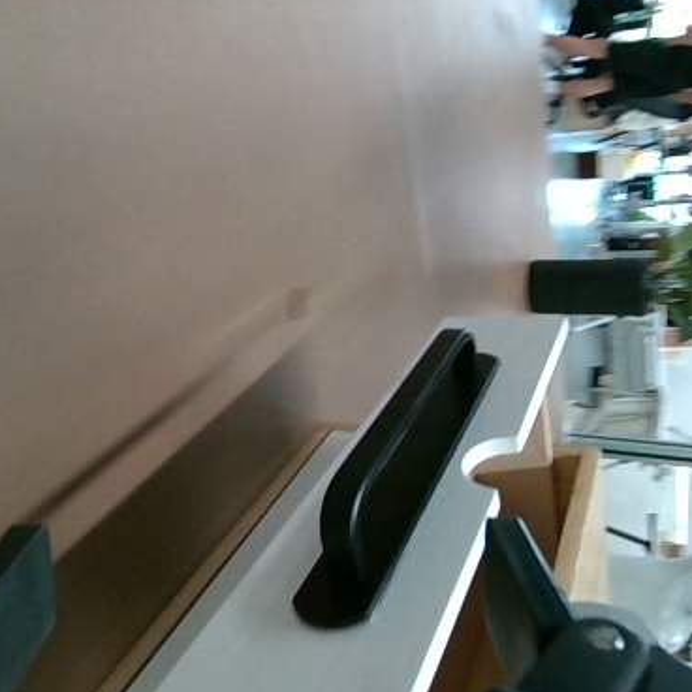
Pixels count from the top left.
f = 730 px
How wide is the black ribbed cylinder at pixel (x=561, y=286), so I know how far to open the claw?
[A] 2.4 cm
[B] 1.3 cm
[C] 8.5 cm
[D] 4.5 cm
C
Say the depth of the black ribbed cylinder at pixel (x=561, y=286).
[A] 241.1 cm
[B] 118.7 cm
B
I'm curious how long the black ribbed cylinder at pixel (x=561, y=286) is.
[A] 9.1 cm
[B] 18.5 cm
B
